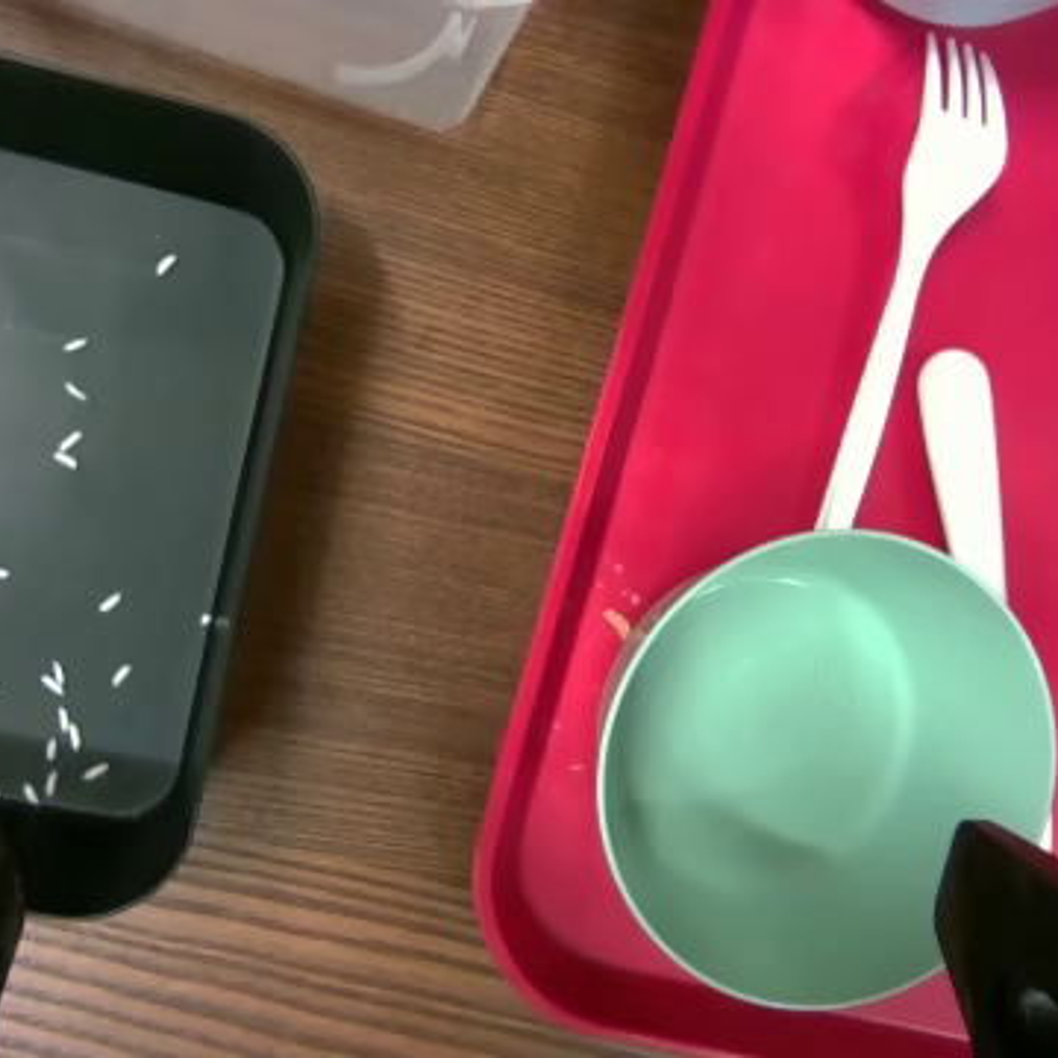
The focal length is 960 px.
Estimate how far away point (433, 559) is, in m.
0.266
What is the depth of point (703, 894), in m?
0.266
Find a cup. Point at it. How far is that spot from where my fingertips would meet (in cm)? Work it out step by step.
Where the fingertips would meet: pixel (477, 869), depth ≈ 9.5 cm
Cup: pixel (827, 715), depth ≈ 27.7 cm
Ahead = object depth - fingertip depth = 27.7 - 9.5 = 18.2 cm
Right of the fingertips ≈ 10.0 cm
Down from the fingertips ≈ 2.0 cm
Total distance = √(ahead² + right² + down²) = √(18.2² + 10.0² + 2.0²) = 20.9 cm
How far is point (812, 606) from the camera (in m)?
0.270
